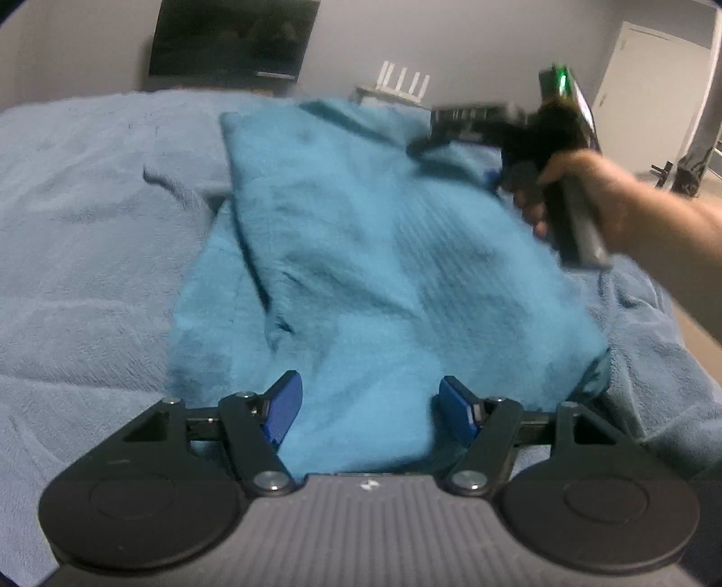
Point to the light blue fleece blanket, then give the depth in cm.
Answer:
(90, 272), 22.5 cm

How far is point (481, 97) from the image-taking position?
5.899 feet

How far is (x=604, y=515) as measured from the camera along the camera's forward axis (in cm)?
3.9

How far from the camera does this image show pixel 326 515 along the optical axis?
52mm

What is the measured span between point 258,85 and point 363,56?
1.997 ft

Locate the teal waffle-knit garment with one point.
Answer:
(383, 272)

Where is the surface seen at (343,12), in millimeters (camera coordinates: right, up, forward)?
(-128, 1574, 1343)

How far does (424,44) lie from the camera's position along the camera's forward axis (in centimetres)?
153.7

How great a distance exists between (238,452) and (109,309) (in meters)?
0.215

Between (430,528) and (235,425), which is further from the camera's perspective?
(235,425)

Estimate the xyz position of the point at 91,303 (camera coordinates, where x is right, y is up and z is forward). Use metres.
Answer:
(-0.218, -0.004, 0.199)

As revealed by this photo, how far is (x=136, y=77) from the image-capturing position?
1259mm

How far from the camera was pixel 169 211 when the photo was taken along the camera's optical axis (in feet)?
1.063

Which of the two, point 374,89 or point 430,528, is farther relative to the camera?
point 374,89

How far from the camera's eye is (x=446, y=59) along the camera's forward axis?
5.283ft

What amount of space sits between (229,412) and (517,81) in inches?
96.72

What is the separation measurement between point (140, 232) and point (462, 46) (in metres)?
2.109

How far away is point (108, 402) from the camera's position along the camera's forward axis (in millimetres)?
158

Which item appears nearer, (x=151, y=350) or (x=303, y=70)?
(x=151, y=350)
